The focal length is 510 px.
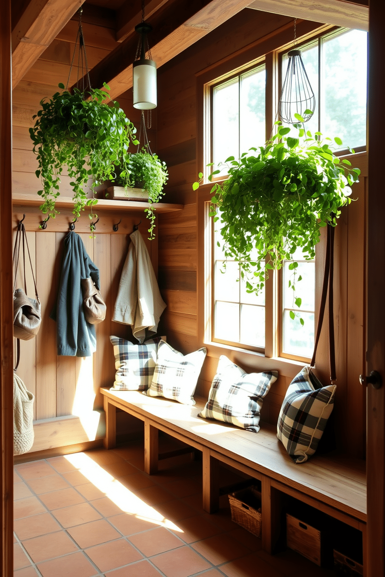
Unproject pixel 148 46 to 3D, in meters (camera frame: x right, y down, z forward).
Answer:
(-0.21, -1.18, 2.48)

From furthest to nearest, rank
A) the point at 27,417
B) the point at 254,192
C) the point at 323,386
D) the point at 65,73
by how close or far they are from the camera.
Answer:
the point at 65,73 → the point at 27,417 → the point at 323,386 → the point at 254,192

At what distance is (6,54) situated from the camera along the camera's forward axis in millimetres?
1329

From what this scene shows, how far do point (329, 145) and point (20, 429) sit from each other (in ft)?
8.24

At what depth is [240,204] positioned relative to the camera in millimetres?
2361

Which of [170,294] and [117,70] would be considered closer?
[117,70]

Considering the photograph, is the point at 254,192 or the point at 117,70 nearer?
the point at 254,192

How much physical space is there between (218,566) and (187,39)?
2.50 meters

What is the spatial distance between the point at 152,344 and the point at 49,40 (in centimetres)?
249

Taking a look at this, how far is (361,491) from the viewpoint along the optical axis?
2.24 meters

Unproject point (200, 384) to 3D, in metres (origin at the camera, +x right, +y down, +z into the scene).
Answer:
(0.06, 0.73, 3.87)

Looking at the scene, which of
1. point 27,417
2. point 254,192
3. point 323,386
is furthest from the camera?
point 27,417

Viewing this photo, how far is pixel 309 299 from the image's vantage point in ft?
9.70

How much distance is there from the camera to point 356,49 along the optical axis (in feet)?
8.60

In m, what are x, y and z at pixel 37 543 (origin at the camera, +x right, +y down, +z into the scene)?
(-0.81, 1.34, 2.67)

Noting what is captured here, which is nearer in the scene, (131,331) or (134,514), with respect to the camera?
(134,514)

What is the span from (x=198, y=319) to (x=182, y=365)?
36 centimetres

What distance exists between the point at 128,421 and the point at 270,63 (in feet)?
9.55

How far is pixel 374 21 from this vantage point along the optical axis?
4.54 ft

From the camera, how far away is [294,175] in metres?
2.26

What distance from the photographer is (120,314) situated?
4055 millimetres

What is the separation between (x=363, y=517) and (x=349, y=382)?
0.75m

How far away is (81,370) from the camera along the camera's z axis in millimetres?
4039
